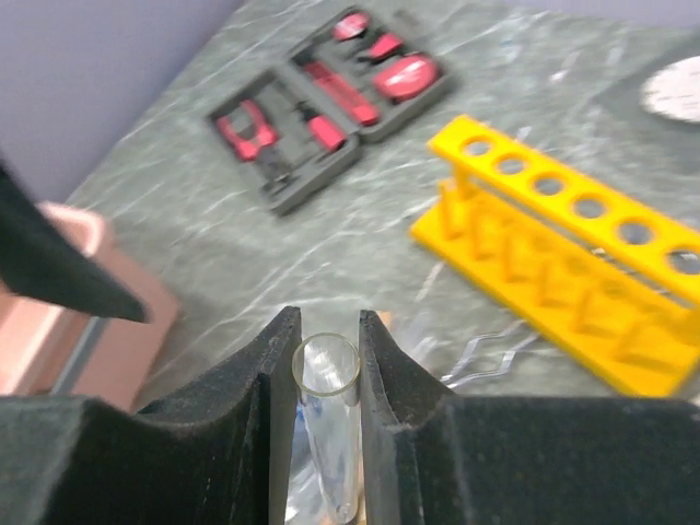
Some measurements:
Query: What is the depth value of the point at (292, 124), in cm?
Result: 55.1 centimetres.
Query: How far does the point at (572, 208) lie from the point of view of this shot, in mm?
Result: 314 millimetres.
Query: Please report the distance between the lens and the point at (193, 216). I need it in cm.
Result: 55.5 centimetres.
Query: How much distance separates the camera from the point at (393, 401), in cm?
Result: 7.7 centimetres.
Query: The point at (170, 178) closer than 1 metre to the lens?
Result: Yes.
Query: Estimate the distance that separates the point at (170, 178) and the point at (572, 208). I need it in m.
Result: 0.475 metres.
